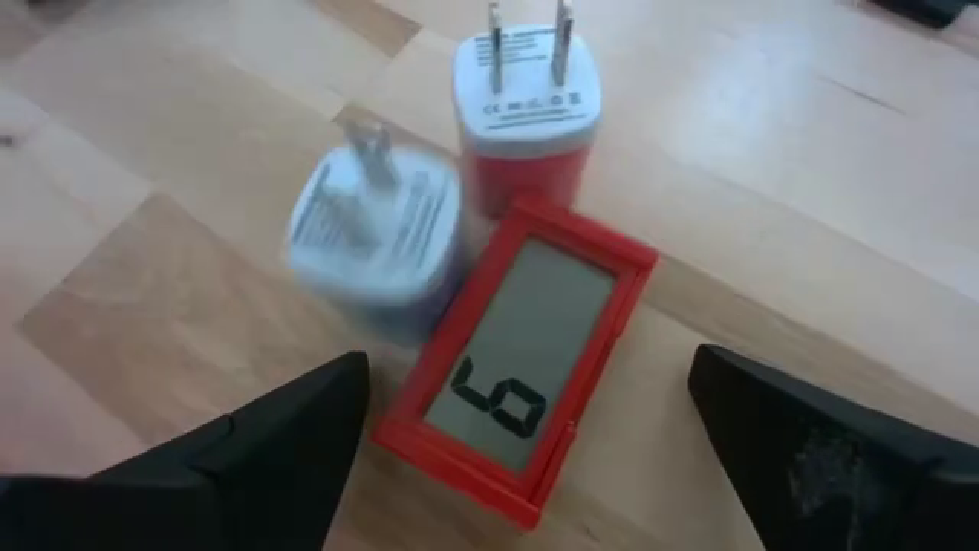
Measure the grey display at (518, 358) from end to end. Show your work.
Physical span ≈ 4.4 cm
Endpoints: (473, 446), (572, 256)
Span in the image = √((572 - 473)² + (446 - 256)²) = 214 px
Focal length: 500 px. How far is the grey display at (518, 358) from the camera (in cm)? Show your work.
Distance from the camera = focal length · physical span / span in the image = 500 · 4.4 / 214 = 10.3 cm
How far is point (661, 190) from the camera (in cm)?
13.2
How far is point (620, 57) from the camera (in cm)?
15.0
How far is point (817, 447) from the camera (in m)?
0.072
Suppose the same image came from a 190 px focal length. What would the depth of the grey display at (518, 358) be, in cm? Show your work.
Distance from the camera = focal length · physical span / span in the image = 190 · 4.4 / 214 = 3.9 cm
